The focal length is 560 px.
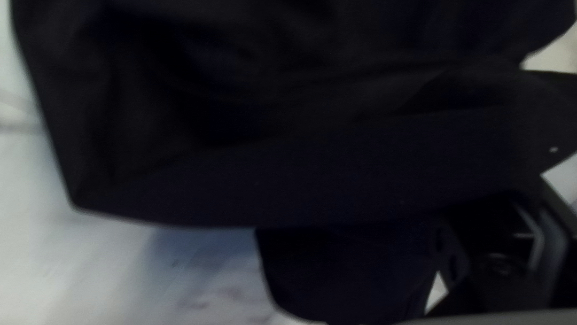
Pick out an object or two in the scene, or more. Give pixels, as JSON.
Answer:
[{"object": "t-shirt", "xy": [265, 54]}]

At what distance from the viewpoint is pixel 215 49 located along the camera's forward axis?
225mm

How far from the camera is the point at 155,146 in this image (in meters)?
0.23

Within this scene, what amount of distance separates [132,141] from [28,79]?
0.158 ft

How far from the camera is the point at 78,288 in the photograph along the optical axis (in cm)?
28.8

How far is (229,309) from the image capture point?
0.35 meters

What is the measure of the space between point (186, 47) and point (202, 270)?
148 millimetres

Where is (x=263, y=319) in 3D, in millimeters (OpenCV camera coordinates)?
(-17, 106, 376)

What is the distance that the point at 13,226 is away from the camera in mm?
253

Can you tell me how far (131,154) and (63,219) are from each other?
6.0 centimetres

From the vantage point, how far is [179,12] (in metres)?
0.21

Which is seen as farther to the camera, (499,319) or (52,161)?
(52,161)

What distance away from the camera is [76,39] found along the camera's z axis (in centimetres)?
21.7

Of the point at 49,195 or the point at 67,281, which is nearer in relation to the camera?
the point at 49,195

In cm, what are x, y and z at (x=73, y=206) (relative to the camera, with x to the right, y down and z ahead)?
(-9.3, 1.9, 23.9)

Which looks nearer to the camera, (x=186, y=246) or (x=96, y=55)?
(x=96, y=55)

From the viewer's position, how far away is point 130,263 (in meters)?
0.30

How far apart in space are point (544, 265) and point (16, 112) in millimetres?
203
